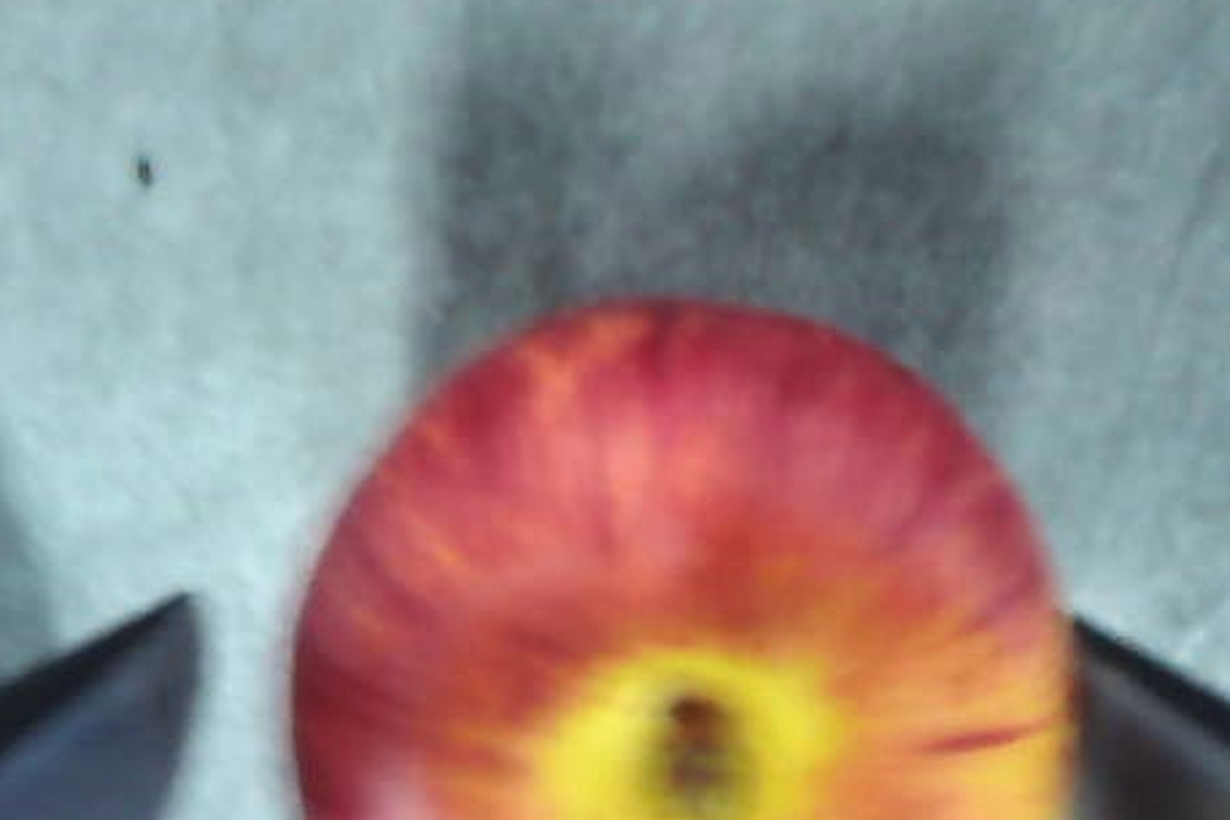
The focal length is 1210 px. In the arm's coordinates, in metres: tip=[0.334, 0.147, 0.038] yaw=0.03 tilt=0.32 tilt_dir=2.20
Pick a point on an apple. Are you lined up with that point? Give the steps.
Apple: pixel (686, 648)
Going straight down, the gripper lands at: (619, 624)
Offset right in the image ≈ 0.011 m
Offset up in the image ≈ 0.010 m
Image right, in the arm's axes = (cos(yaw), sin(yaw)) = (cos(0.03), sin(0.03)) = (1.000, 0.030)
Image up, in the arm's axes = (-sin(yaw), cos(yaw)) = (-0.030, 1.000)
Move = offset right × image right + offset up × image up = 0.011 × (1.000, 0.030) + 0.010 × (-0.030, 1.000) = (0.011, 0.010) m
Target = tip + move = (0.334, 0.147) + (0.011, 0.010) = (0.345, 0.157) m
Length of the move = √(0.011² + 0.010²) = 0.015 m
Lined up (within 0.02 m)? 0.015 < 0.02, so yes
